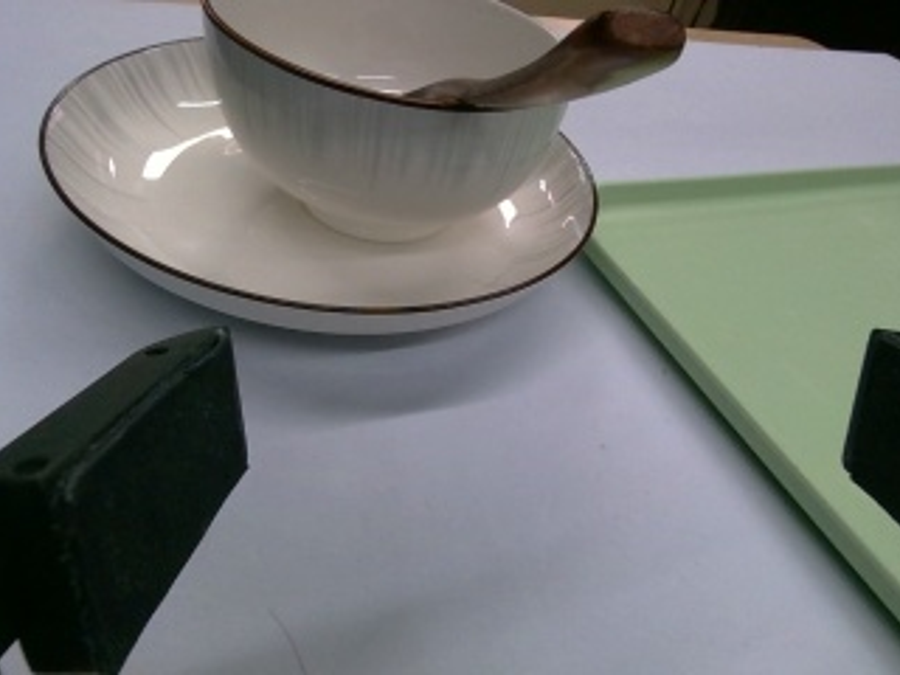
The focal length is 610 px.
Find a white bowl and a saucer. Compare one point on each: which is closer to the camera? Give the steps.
White bowl: pixel (395, 164), depth ≈ 16.4 cm
Saucer: pixel (150, 175), depth ≈ 21.5 cm
Compare the depths: 16.4 < 21.5
Closer: white bowl
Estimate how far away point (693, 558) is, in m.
0.16
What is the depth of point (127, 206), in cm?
19.6
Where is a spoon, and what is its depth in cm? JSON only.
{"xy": [622, 46], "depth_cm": 8.6}
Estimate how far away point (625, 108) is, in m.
0.38
